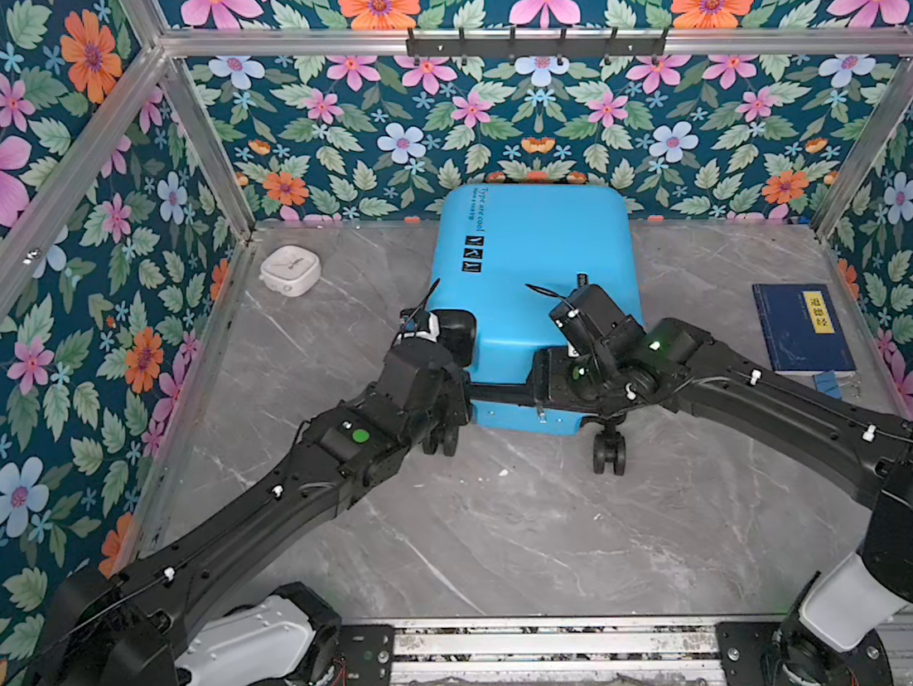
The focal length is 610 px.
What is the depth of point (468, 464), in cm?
91.1
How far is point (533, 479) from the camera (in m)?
0.897
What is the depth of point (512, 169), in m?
1.156
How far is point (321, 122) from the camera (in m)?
1.076
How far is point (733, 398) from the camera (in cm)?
52.9
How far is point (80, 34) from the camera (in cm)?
80.1
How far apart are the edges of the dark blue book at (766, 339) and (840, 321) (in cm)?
13.5
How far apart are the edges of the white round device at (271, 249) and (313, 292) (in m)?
0.127
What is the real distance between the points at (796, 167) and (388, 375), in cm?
92.1
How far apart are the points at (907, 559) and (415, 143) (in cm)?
92.8
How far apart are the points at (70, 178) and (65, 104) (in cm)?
11.4
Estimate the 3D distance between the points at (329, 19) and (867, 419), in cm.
87.4
